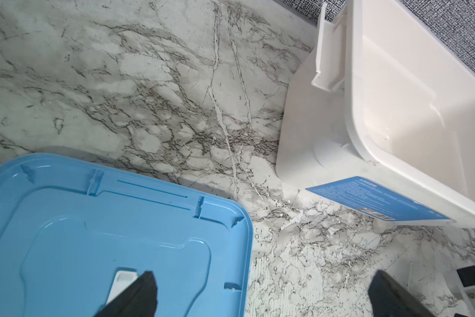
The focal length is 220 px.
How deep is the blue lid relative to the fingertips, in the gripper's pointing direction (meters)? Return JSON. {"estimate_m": 0.096}
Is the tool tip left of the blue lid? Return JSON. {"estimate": false}
